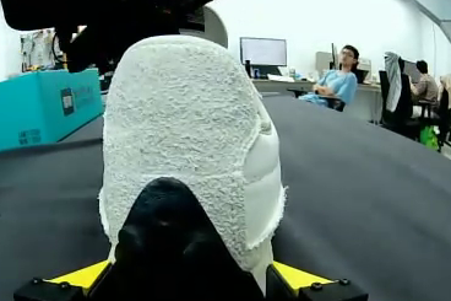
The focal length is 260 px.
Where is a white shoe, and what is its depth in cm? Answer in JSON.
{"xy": [188, 118], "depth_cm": 8.9}
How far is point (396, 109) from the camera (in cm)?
204.6
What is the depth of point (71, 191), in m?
0.24
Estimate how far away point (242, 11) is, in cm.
280.3
